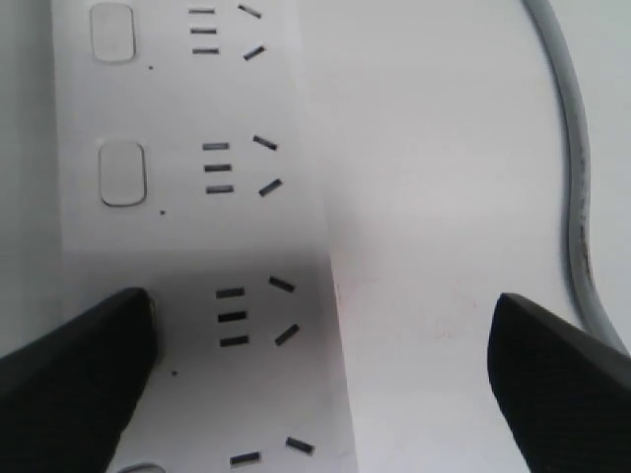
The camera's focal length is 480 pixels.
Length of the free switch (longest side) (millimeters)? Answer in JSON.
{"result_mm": 17}
